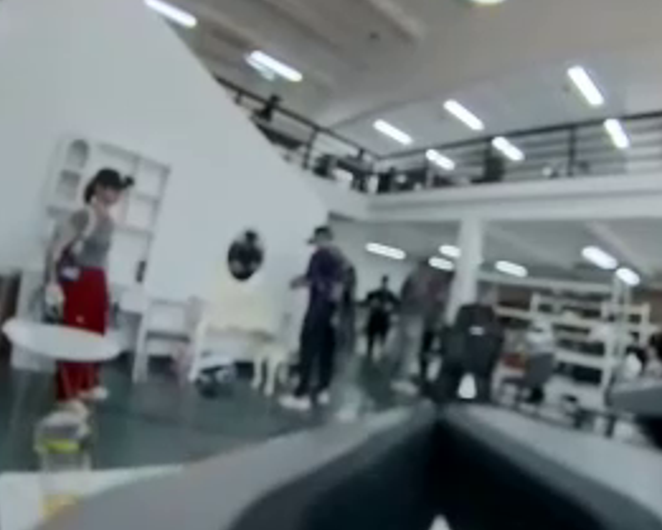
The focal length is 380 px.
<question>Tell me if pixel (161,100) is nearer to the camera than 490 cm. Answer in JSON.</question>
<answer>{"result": true}</answer>
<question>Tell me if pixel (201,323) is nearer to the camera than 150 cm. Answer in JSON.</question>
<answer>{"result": false}</answer>
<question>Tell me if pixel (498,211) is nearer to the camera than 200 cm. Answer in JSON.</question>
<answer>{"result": false}</answer>
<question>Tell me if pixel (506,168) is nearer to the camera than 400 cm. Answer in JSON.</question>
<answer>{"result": false}</answer>
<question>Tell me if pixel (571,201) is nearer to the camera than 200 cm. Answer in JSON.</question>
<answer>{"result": false}</answer>
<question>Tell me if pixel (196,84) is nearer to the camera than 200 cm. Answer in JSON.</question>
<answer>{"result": false}</answer>
